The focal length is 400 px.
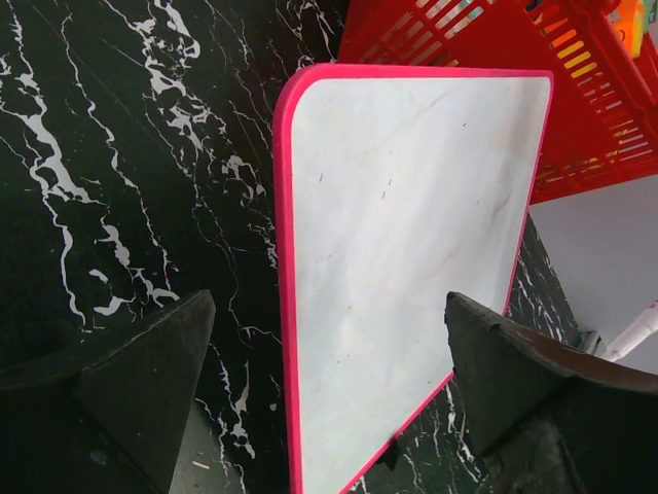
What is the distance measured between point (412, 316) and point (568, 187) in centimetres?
41.7

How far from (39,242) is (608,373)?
271 millimetres

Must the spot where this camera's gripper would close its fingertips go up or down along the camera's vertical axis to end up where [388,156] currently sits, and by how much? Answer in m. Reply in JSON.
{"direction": "up", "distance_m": 0.068}

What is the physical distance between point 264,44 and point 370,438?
1.237 feet

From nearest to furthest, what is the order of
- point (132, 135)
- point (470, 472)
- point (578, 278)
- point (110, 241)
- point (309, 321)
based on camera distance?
point (309, 321) → point (110, 241) → point (132, 135) → point (470, 472) → point (578, 278)

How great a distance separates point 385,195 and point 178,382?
0.462 feet

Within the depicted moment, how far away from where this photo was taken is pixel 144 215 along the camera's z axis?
27.3 centimetres

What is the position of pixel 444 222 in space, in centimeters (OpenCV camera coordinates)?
(8.0, -2.0, 28.3)

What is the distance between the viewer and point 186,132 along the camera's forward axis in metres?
0.314

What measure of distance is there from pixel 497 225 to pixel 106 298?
0.325m

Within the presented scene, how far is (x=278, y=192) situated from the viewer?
16.2cm

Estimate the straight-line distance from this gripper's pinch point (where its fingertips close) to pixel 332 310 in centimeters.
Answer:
6.2

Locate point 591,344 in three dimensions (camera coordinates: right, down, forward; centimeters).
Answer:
(48.7, 17.4, 74.0)

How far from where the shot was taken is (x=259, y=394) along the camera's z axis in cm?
28.9

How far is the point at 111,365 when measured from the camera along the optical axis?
0.271ft

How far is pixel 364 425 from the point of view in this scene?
0.278m

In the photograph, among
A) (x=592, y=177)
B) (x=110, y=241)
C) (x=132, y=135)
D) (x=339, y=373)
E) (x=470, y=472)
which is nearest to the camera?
(x=339, y=373)

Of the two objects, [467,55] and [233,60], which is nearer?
[233,60]

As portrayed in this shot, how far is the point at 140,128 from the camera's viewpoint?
0.291 meters

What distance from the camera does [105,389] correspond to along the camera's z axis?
8.0 centimetres

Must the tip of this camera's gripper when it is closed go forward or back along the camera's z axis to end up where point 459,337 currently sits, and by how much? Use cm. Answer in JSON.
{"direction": "back", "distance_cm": 1.8}

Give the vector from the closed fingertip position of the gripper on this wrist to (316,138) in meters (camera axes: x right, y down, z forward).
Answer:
(-0.004, -0.066, 0.016)

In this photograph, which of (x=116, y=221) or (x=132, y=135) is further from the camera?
(x=132, y=135)

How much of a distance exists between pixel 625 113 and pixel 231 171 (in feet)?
1.402

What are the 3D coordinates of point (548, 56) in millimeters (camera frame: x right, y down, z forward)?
(220, -196, 399)

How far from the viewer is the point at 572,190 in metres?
0.569

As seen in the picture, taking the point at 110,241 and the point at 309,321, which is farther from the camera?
the point at 110,241
